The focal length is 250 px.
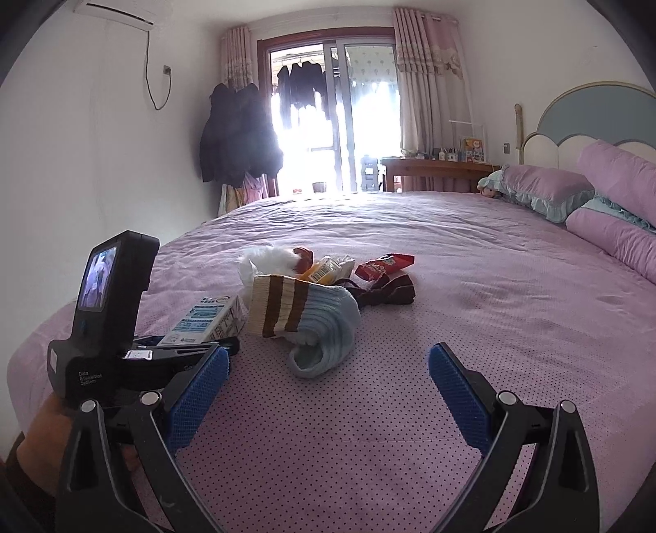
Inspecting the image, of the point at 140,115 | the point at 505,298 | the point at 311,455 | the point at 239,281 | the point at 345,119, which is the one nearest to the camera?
the point at 311,455

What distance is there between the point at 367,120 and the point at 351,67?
72.7 cm

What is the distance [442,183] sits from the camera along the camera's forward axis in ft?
7.326

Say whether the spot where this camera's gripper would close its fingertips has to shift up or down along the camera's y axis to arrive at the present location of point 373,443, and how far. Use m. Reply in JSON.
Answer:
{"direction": "down", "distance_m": 0.081}

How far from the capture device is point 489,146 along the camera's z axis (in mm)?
1768

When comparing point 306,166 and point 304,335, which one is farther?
point 306,166

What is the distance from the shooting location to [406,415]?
0.164m

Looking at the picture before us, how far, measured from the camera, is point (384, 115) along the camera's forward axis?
2.272 m

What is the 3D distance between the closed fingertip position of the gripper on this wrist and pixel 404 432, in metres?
0.097

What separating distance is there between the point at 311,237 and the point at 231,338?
0.411m

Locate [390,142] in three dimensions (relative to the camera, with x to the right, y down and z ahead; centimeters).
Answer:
(67.3, -141.7, 235.6)

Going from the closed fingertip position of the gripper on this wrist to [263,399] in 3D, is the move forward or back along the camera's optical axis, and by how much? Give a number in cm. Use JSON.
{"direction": "forward", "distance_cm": 5.7}

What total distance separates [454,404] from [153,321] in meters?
0.369

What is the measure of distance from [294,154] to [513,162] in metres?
2.260

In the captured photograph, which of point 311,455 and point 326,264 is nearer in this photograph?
point 311,455

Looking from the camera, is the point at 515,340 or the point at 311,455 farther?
the point at 515,340

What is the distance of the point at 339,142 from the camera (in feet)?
7.922

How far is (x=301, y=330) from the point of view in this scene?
8.53 inches

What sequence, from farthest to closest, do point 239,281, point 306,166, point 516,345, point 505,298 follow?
point 306,166 → point 239,281 → point 505,298 → point 516,345

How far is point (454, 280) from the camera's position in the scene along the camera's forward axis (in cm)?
35.5

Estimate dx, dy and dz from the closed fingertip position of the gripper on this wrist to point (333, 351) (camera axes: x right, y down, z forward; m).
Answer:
(0.005, 0.030, 0.085)

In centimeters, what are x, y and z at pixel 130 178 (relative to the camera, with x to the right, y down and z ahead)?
(-127.0, -62.7, 116.7)

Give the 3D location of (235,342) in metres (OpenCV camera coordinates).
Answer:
(-0.088, 0.066, 0.228)

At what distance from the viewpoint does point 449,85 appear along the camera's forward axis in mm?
1774

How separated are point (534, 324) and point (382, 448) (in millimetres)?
249

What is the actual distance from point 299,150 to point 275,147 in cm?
51.0

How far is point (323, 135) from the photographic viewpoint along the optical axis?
8.352 feet
